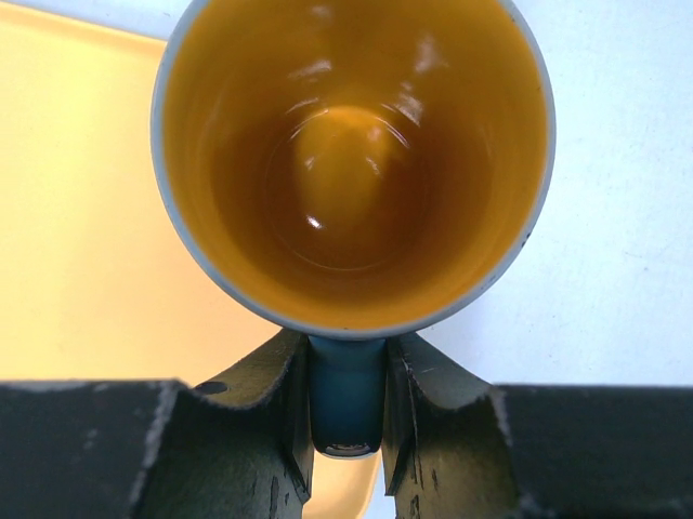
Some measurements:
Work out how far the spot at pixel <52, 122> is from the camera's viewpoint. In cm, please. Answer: 21.2 centimeters
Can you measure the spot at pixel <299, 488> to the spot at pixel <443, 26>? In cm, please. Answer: 11.2 centimeters
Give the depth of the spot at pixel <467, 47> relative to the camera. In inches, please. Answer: 3.9 inches
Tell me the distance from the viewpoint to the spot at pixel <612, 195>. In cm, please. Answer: 20.7 centimeters
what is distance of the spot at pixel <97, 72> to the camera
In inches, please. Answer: 8.3 inches
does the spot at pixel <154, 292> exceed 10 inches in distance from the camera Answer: no
